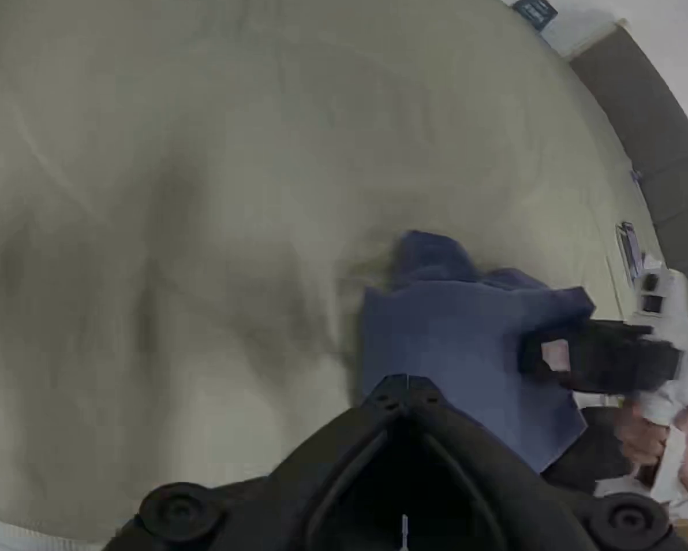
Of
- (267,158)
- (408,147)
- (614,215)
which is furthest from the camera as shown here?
(614,215)

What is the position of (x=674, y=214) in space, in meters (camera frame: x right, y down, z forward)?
(0.958, -0.158, 0.605)

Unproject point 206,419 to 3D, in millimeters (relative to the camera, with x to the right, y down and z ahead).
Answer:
(-65, 66, 137)

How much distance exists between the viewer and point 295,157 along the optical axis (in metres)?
0.193

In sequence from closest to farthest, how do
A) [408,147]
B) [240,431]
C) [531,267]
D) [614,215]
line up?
[240,431] → [408,147] → [531,267] → [614,215]

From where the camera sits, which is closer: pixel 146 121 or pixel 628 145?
pixel 146 121

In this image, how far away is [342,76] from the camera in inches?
9.16

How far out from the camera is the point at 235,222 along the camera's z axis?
0.166m

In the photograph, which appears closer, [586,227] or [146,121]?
[146,121]

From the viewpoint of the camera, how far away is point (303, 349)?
0.168 m

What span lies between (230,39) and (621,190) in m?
0.914

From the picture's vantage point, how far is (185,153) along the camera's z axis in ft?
0.522

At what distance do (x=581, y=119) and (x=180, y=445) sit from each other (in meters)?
0.976

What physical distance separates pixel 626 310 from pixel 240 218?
2.083ft

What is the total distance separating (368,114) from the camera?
235 mm

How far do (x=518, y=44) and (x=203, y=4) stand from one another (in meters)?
0.739

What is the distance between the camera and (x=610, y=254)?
45.9 cm

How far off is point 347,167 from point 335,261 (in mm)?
68

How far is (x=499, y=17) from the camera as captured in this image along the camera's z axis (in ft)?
1.938

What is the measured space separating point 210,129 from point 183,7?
123 mm

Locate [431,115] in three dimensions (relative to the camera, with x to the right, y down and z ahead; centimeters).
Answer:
(7.9, -15.2, 27.7)

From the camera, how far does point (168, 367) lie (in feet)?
0.444

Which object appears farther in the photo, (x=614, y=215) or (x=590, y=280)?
(x=614, y=215)
